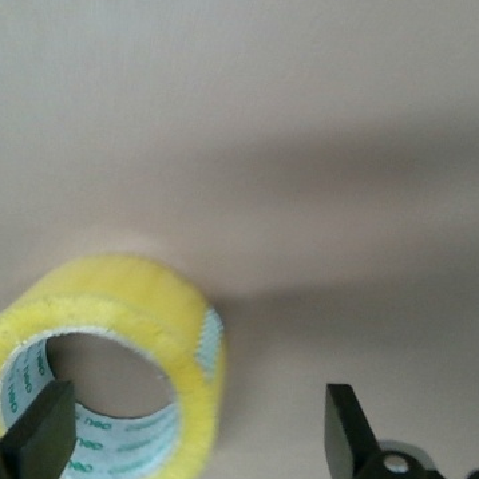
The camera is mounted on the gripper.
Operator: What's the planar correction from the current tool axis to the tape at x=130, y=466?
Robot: 3.6 cm to the left; 5.6 cm down.
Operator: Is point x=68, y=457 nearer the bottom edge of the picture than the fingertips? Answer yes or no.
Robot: Yes.
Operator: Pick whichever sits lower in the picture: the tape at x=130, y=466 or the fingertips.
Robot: The tape at x=130, y=466.
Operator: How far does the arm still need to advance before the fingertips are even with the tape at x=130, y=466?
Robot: 5.4 cm.
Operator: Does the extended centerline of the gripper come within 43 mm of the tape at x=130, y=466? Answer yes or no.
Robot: No.
